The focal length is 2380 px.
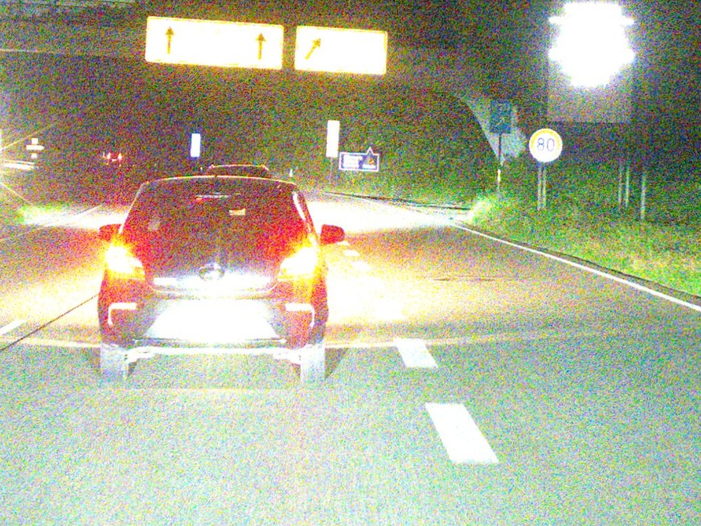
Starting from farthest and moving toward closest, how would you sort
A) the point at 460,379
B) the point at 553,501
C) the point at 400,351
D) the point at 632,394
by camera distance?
the point at 400,351
the point at 460,379
the point at 632,394
the point at 553,501

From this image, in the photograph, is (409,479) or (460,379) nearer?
(409,479)

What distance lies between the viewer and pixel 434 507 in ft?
36.4

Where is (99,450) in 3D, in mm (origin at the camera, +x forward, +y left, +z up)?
(13306, 1398, -1033)

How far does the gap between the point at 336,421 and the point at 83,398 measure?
6.93ft

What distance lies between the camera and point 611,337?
22.5 m

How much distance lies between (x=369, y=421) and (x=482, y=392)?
7.29ft

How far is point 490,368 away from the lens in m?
19.1

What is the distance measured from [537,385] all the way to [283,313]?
9.17 ft

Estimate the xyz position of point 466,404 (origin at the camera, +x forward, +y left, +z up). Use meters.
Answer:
(16.02, -0.78, -0.94)

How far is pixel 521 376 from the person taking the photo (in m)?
18.3

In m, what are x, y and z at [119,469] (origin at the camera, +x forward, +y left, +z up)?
(12.49, 1.21, -1.07)

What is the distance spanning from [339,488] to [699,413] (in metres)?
4.42

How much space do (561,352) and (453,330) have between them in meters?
2.83

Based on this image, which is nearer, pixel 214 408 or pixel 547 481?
pixel 547 481

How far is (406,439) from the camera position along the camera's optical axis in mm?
13996

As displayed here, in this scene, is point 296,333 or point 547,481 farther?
point 296,333

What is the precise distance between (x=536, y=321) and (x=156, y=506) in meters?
14.1

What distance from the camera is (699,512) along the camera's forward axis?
11.2 meters

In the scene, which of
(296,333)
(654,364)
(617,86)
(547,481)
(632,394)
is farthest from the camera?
(617,86)

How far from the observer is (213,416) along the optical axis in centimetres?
1524

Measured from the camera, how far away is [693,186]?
52.3 metres

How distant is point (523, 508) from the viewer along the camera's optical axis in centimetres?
1123
